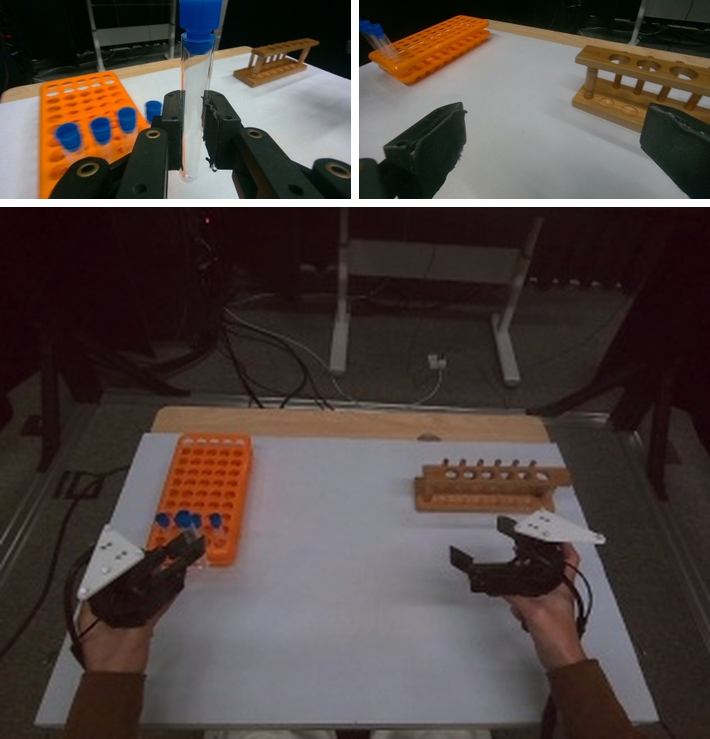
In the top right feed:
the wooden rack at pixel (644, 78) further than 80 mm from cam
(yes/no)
yes
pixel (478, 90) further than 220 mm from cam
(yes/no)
yes
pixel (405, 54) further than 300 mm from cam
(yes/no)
yes
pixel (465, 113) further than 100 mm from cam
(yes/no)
yes
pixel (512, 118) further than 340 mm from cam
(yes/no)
no
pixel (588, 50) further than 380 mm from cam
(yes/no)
no
